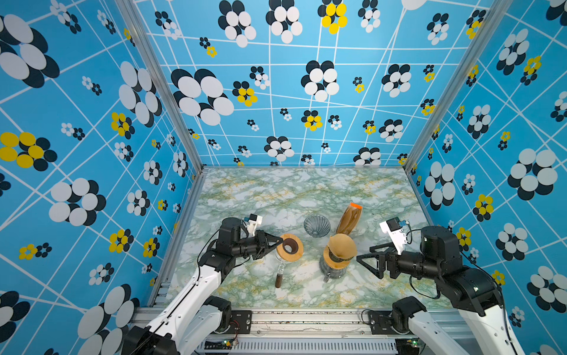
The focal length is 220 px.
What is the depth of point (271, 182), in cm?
116.7
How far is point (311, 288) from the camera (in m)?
0.828
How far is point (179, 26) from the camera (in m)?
0.757
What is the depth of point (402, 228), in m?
0.572
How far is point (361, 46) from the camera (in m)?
0.805
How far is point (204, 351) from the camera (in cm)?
70.7
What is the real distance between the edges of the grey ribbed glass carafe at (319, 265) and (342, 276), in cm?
9.4
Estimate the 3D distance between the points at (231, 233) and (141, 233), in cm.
41.3
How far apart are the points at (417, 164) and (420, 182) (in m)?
0.100
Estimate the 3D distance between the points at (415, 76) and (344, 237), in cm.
71.5
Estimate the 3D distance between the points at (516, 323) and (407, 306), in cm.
34.9
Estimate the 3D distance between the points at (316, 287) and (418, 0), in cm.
104.8
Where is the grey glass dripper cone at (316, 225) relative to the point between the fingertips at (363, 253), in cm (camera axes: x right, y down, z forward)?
-10.4, -2.6, 31.0
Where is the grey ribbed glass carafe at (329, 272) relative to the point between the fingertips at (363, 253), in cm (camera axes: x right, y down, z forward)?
-7.5, 11.3, 14.9
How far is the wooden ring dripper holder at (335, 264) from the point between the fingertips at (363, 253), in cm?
16.8
